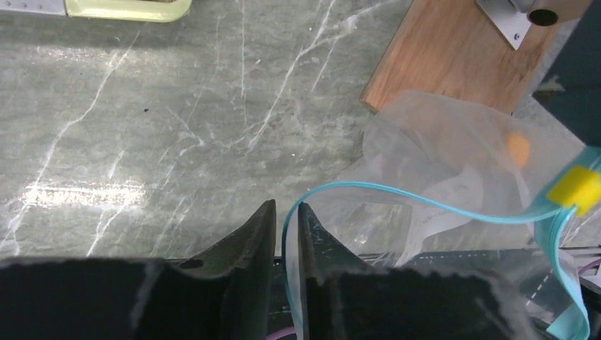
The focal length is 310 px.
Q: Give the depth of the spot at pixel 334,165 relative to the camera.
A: About 14 in from the camera.
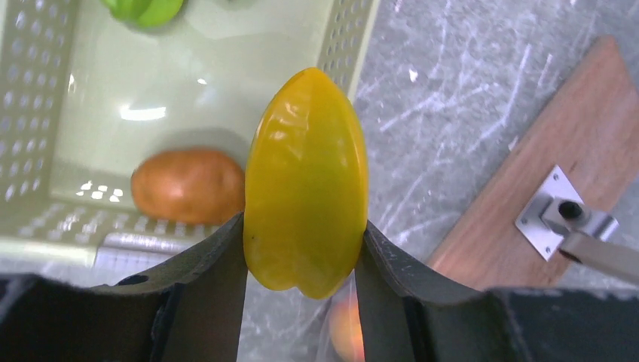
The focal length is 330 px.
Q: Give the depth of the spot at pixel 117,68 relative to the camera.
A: About 10 in from the camera.
